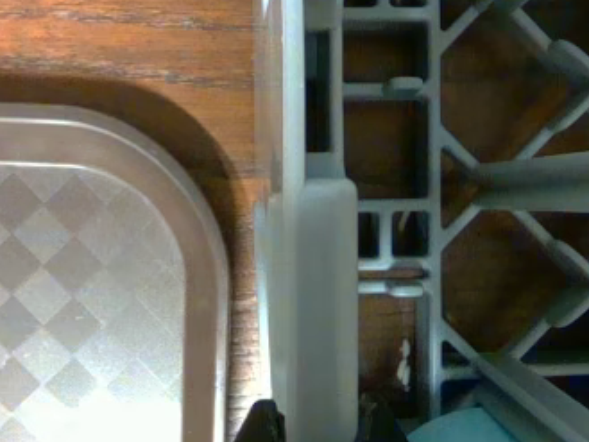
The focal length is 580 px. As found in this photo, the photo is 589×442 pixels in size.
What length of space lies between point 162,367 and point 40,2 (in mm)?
111

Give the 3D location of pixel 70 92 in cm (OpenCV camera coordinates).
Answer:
(-6.5, -3.7, 16.9)

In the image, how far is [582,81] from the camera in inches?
6.53

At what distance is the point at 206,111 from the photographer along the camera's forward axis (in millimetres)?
171

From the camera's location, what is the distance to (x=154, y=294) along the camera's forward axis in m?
0.17

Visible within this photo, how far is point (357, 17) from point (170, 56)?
0.179ft

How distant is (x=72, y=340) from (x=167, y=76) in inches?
3.22

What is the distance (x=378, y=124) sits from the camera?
171 millimetres

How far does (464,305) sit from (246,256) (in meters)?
0.07

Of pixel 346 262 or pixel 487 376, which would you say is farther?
pixel 487 376

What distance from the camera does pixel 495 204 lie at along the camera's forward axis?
0.16 m

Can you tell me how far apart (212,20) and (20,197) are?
75mm

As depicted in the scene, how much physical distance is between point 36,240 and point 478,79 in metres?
0.14

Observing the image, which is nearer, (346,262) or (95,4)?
(346,262)

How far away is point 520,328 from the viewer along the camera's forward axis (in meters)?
0.18

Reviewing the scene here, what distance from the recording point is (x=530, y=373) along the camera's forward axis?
0.16 metres

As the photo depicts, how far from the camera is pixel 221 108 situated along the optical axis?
17.1 cm

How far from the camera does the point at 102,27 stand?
169 mm

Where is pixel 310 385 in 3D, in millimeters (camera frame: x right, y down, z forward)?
(2, 23, 80)

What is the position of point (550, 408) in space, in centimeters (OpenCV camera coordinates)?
(6.2, 4.6, 13.8)
